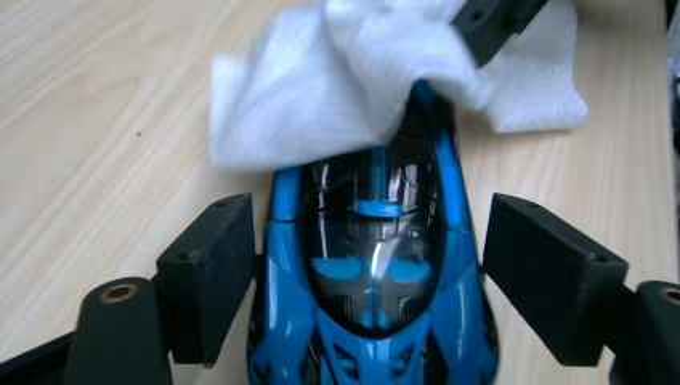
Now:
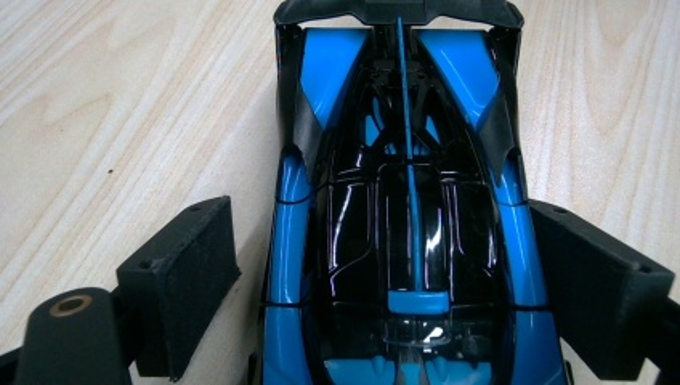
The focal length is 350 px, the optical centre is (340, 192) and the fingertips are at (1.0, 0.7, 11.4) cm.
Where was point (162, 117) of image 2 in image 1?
[182, 97]
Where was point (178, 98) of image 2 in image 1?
[196, 83]
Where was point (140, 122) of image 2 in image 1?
[163, 99]
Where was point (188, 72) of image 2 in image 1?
[204, 64]
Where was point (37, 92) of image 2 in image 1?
[77, 71]
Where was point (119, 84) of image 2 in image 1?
[147, 70]
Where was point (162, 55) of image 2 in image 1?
[183, 50]
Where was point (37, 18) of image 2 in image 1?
[77, 15]
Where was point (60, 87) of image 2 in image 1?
[97, 69]
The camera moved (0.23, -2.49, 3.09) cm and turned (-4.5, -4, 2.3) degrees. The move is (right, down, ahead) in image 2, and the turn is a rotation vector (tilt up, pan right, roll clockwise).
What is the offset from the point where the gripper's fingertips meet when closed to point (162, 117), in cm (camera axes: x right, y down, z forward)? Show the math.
Same point in image 1: (182, 97)
Lens distortion: small
Without the rotation = (182, 97) rotated by (4.5, 4, -2.3) degrees = (203, 76)
Shift in x = 203 - 162 = 41 px
Pixels from centre = 203 - 340 = -137 px
Depth = (focal length * move right - pixels from centre * move ahead) / shift = (350 * 0.23 - (-137) * 3.09) / 41 = (80.5 - (-423.33)) / 41 = 503.83 / 41 = 12.3 cm
Right of the camera = (x - centre x) * depth / focal length = (162 - 340) * 12.3 / 350 = -6.3 cm
Down from the camera = (y - centre y) * depth / focal length = (117 - 192) * 12.3 / 350 = -2.6 cm
From the fingertips = (right, down, depth) - fingertips = (-6.3, -2.6, 12.3) - (1.0, 0.7, 11.4) = (-7.3, -3.3, 0.9) cm
Would the fingertips close on that exact spot? no
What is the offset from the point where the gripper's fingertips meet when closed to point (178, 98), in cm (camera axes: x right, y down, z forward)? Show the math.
Same point in image 1: (196, 83)
Lens distortion: small
Without the rotation = (196, 83) rotated by (4.5, 4, -2.3) degrees = (216, 61)
Shift in x = 216 - 178 = 38 px
Pixels from centre = 216 - 340 = -124 px
Depth = (focal length * move right - pixels from centre * move ahead) / shift = (350 * 0.23 - (-124) * 3.09) / 38 = (80.5 - (-383.16)) / 38 = 463.66 / 38 = 12.2 cm
Right of the camera = (x - centre x) * depth / focal length = (178 - 340) * 12.2 / 350 = -5.6 cm
Down from the camera = (y - centre y) * depth / focal length = (98 - 192) * 12.2 / 350 = -3.3 cm
From the fingertips = (right, down, depth) - fingertips = (-5.6, -3.3, 12.2) - (1.0, 0.7, 11.4) = (-6.6, -4.0, 0.8) cm
Would the fingertips close on that exact spot? no
